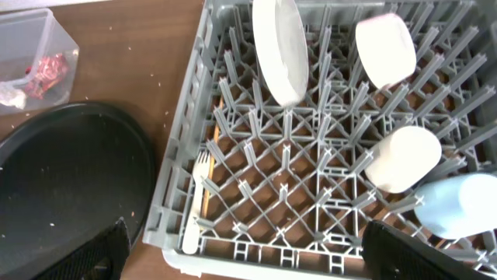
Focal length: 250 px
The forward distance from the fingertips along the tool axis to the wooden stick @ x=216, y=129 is 33.5 centimeters.
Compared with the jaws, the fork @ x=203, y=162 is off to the left.
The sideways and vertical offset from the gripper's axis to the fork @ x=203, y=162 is 7.3 centimeters left and 13.6 centimeters down.
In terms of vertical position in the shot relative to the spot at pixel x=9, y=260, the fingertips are further up.
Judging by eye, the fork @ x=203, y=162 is 41.6 centimeters from the camera.
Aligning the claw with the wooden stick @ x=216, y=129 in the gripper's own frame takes 5.4 centimeters left and 9.5 centimeters down.
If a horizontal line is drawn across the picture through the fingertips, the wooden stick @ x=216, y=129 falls above it.
